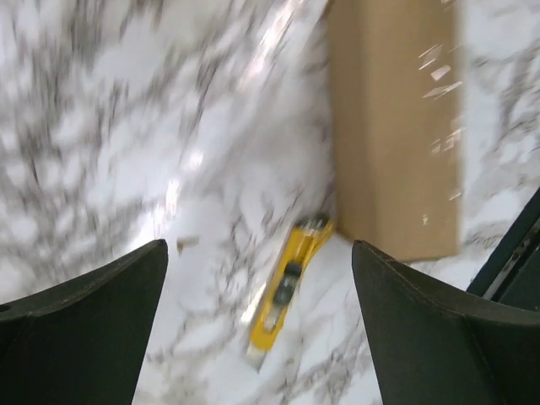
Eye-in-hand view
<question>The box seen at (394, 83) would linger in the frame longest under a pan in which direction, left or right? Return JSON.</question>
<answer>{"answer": "right"}</answer>
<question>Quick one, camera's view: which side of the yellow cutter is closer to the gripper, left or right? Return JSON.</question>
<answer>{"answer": "left"}</answer>
